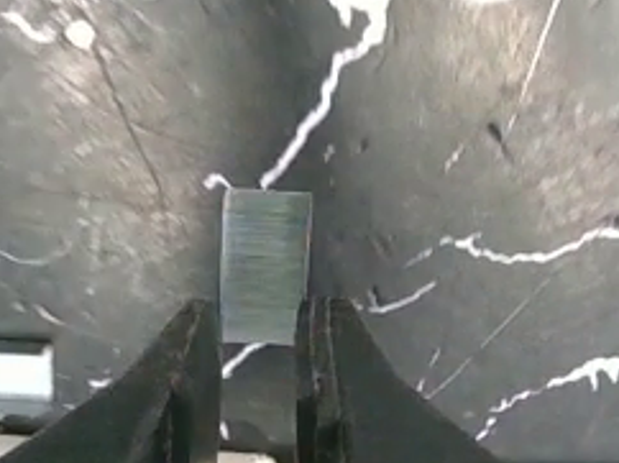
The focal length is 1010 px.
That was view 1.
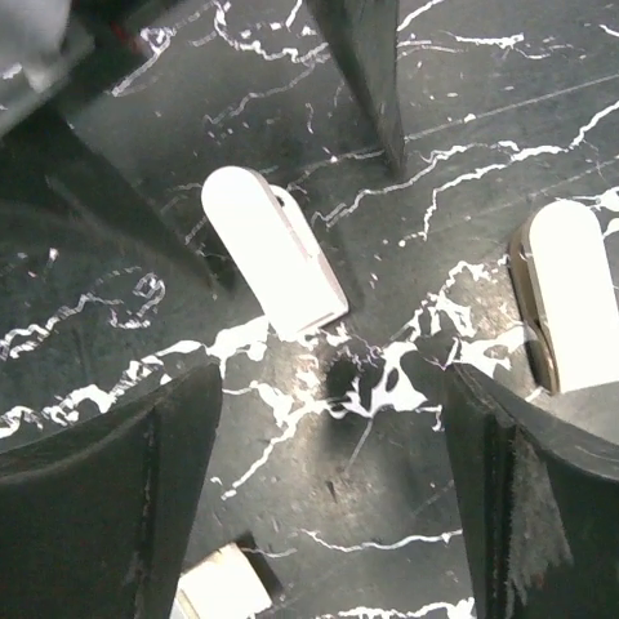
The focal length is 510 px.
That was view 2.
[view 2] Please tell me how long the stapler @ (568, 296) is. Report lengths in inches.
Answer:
Around 2.4in long.
